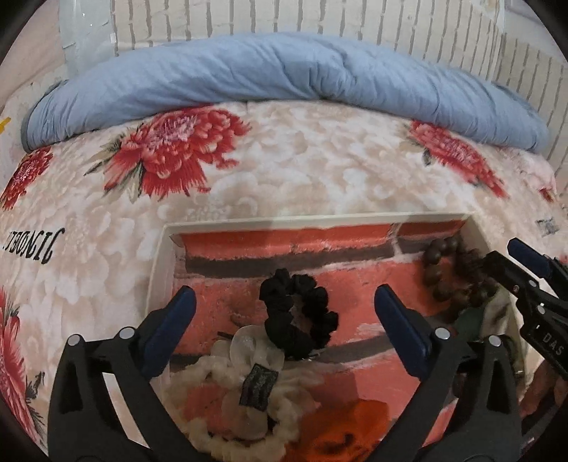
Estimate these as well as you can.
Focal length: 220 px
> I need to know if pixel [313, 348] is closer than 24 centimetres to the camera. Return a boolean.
true
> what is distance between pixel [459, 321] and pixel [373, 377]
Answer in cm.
10.1 centimetres
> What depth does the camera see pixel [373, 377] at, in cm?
12.5 centimetres
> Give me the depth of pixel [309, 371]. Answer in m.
0.129 metres
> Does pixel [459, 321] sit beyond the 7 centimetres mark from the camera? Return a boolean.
true
